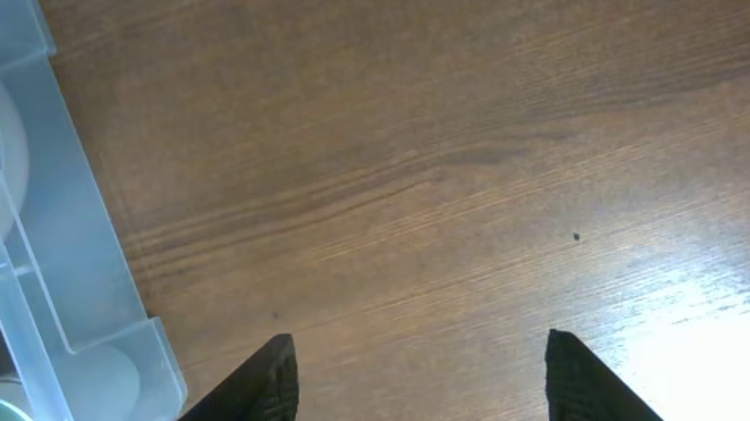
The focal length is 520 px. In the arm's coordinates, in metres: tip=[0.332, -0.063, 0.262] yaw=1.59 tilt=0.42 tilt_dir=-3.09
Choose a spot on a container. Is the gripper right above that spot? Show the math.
Container: at (95, 366)
Spot straight below the gripper: (418, 220)
Offset right in the image ≈ -0.191 m
Offset up in the image ≈ -0.081 m
Image right, in the arm's axes = (cos(yaw), sin(yaw)) = (cos(1.59), sin(1.59)) = (-0.019, 1.000)
Image up, in the arm's axes = (-sin(yaw), cos(yaw)) = (-1.000, -0.019)
Move = offset right × image right + offset up × image up = -0.191 × (-0.019, 1.000) + (-0.081) × (-1.000, -0.019) = (0.085, -0.189) m
Target = tip + move = (0.332, -0.063) + (0.085, -0.189) = (0.417, -0.252) m
Length of the move = √(0.085² + (-0.189)²) = 0.207 m
Lined up (within 0.02 m)? 0.207 ≥ 0.02, so no
